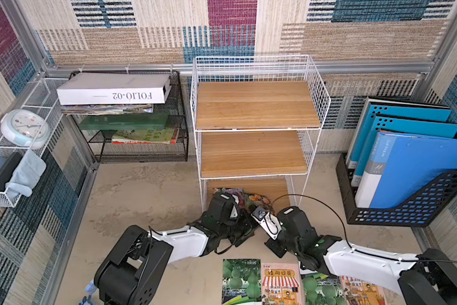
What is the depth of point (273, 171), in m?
0.850
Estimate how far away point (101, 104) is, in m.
0.818
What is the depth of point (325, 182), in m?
1.165
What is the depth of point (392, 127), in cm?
89.9
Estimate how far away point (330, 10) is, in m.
0.846
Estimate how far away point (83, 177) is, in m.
1.227
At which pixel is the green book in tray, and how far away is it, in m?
(156, 121), 1.033 m
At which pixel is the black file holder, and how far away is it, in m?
(420, 206), 0.940 m
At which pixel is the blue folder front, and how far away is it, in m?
(400, 167), 0.889 m
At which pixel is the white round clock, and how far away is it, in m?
(25, 128), 0.760 m
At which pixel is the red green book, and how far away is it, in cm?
(159, 135), 102.8 cm
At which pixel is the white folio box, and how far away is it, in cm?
(84, 87), 80.8 cm
